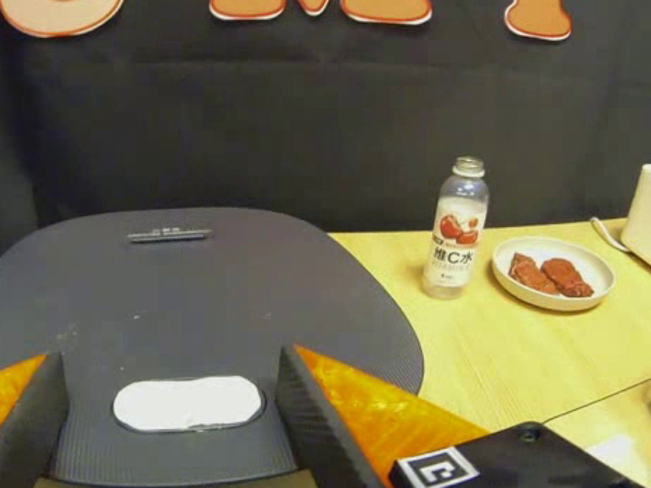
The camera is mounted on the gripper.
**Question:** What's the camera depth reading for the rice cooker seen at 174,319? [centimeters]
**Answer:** 18.5 cm

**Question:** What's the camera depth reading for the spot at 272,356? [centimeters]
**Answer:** 17.1 cm

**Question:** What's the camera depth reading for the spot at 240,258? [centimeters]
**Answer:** 24.1 cm

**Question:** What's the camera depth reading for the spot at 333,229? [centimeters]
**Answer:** 79.7 cm

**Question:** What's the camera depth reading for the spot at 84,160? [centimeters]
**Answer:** 69.2 cm

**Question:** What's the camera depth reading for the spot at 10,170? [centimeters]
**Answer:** 73.1 cm

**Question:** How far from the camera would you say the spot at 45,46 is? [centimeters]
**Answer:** 57.4 cm

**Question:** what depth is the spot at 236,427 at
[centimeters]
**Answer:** 13.6 cm

